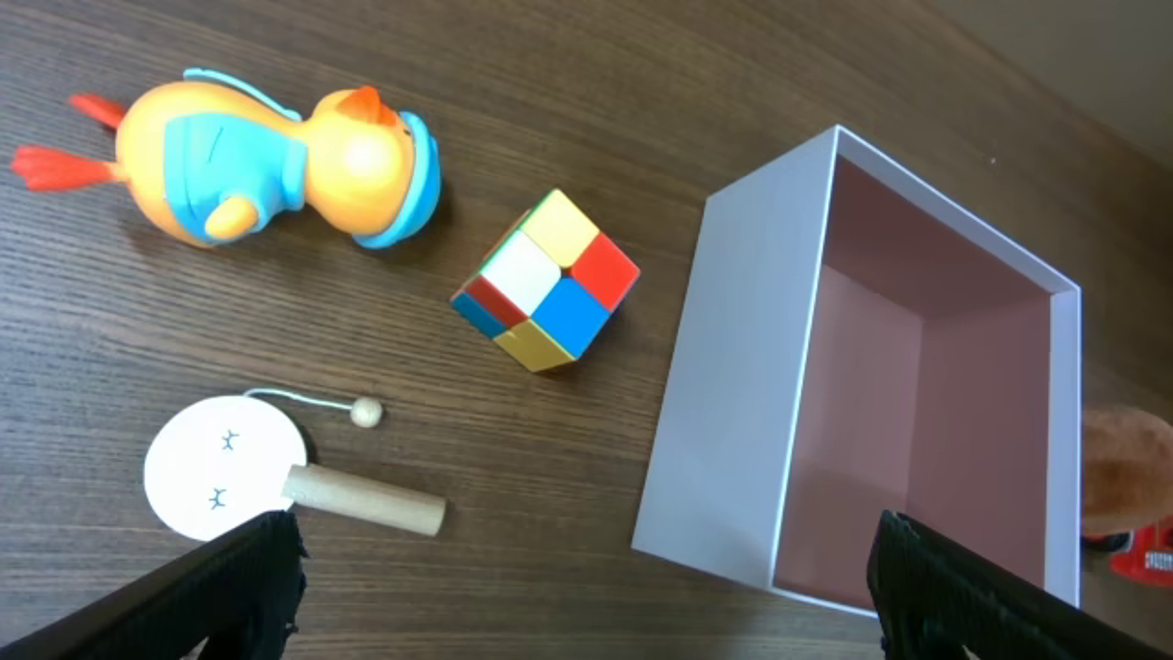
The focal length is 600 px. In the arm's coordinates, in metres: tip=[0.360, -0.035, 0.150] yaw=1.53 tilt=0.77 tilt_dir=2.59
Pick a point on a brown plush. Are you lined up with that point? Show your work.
Brown plush: pixel (1126, 433)
Spot straight below the gripper: (415, 486)
Gap right in the picture ≈ 0.404 m
Gap up in the picture ≈ 0.028 m
Picture right, in the arm's axes = (cos(yaw), sin(yaw)) = (cos(1.53), sin(1.53)) = (0.041, 0.999)
Picture up, in the arm's axes = (-sin(yaw), cos(yaw)) = (-0.999, 0.041)
Move = gap right × picture right + gap up × picture up = 0.404 × (0.041, 0.999) + 0.028 × (-0.999, 0.041) = (-0.011, 0.405) m
New position = tip + move = (0.360, -0.035) + (-0.011, 0.405) = (0.349, 0.370) m
Distance to move = √((-0.011)² + 0.405²) = 0.405 m
Lined up (within 0.02 m)? 0.405 ≥ 0.02, so no
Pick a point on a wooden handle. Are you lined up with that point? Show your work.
Wooden handle: pixel (360, 497)
Spot straight below the gripper: (415, 486)
Gap right in the picture ≈ -0.021 m
Gap up in the picture ≈ -0.004 m
Picture right, in the arm's axes = (cos(yaw), sin(yaw)) = (cos(1.53), sin(1.53)) = (0.041, 0.999)
Picture up, in the arm's axes = (-sin(yaw), cos(yaw)) = (-0.999, 0.041)
Move = gap right × picture right + gap up × picture up = -0.021 × (0.041, 0.999) + (-0.004) × (-0.999, 0.041) = (0.003, -0.021) m
New position = tip + move = (0.360, -0.035) + (0.003, -0.021) = (0.363, -0.056) m
Distance to move = √(0.003² + (-0.021)²) = 0.021 m
Lined up (within 0.02 m)? 0.021 ≥ 0.02, so no
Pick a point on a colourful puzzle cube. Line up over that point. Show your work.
Colourful puzzle cube: pixel (539, 299)
Spot straight below the gripper: (415, 486)
Gap right in the picture ≈ 0.035 m
Gap up in the picture ≈ 0.070 m
Picture right, in the arm's axes = (cos(yaw), sin(yaw)) = (cos(1.53), sin(1.53)) = (0.041, 0.999)
Picture up, in the arm's axes = (-sin(yaw), cos(yaw)) = (-0.999, 0.041)
Move = gap right × picture right + gap up × picture up = 0.035 × (0.041, 0.999) + 0.070 × (-0.999, 0.041) = (-0.068, 0.038) m
New position = tip + move = (0.360, -0.035) + (-0.068, 0.038) = (0.292, 0.003) m
Distance to move = √((-0.068)² + 0.038²) = 0.078 m
Already lined up (within 0.02 m)? 0.078 ≥ 0.02, so no
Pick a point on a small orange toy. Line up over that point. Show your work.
Small orange toy: pixel (222, 164)
Spot straight below the gripper: (415, 486)
Gap right in the picture ≈ -0.073 m
Gap up in the picture ≈ 0.101 m
Picture right, in the arm's axes = (cos(yaw), sin(yaw)) = (cos(1.53), sin(1.53)) = (0.041, 0.999)
Picture up, in the arm's axes = (-sin(yaw), cos(yaw)) = (-0.999, 0.041)
Move = gap right × picture right + gap up × picture up = -0.073 × (0.041, 0.999) + 0.101 × (-0.999, 0.041) = (-0.104, -0.069) m
New position = tip + move = (0.360, -0.035) + (-0.104, -0.069) = (0.256, -0.104) m
Distance to move = √((-0.104)² + (-0.069)²) = 0.125 m
Already lined up (within 0.02 m)? 0.125 ≥ 0.02, so no
